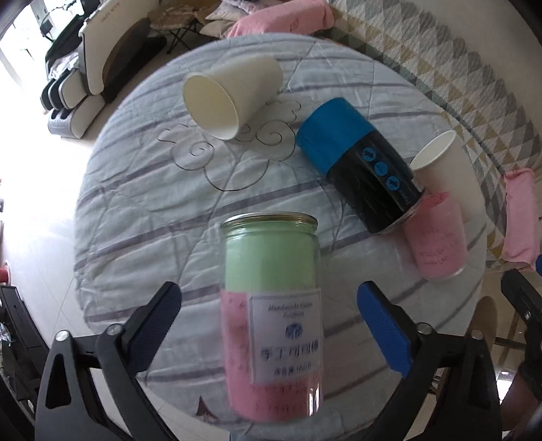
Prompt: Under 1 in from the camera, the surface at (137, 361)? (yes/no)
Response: no

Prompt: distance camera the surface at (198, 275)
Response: 16 cm

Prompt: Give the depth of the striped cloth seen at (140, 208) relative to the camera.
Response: 18 cm

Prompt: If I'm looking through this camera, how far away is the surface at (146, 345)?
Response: 7 cm

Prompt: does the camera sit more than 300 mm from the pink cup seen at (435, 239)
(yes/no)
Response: no

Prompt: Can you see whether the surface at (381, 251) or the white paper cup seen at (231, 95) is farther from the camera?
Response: the surface at (381, 251)

